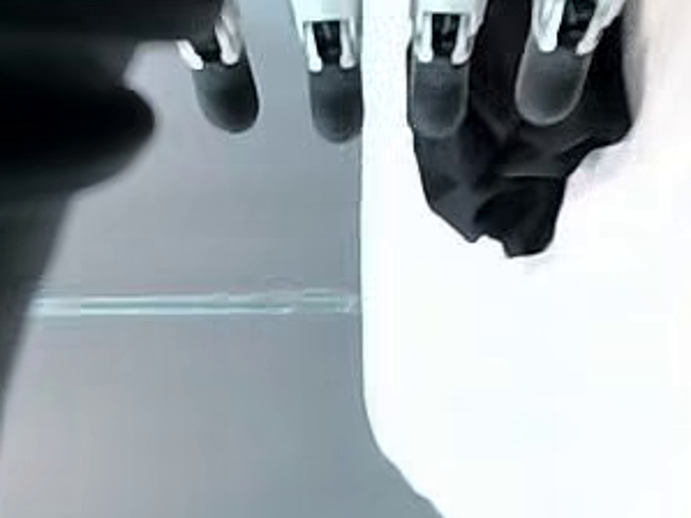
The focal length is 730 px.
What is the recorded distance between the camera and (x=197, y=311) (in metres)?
1.019

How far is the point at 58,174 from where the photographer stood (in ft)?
0.206

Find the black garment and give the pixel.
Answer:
[500, 190]

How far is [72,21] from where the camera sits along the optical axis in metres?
0.059

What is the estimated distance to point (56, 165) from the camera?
6.2 centimetres
